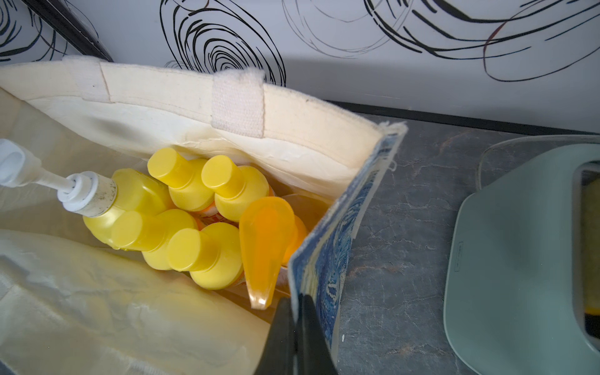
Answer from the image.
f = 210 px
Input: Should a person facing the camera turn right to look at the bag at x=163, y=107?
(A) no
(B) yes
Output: B
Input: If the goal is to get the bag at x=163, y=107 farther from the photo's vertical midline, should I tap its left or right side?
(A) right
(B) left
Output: A
